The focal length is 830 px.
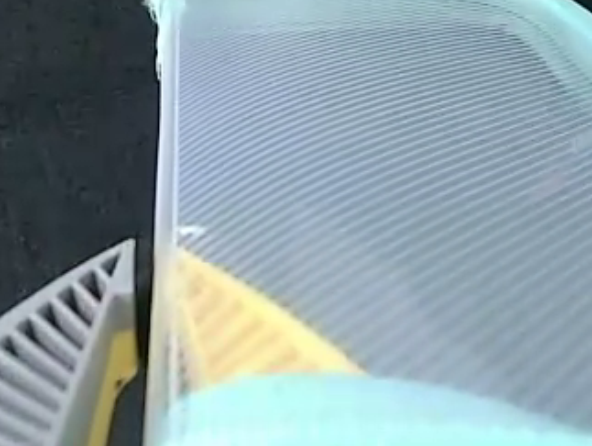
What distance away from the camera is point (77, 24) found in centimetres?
28.1

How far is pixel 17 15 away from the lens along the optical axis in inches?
11.12

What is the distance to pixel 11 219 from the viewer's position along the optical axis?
26.8 centimetres

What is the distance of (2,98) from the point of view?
0.906ft

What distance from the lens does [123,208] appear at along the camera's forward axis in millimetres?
268

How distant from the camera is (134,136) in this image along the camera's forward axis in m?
0.272

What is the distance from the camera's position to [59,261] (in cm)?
26.4
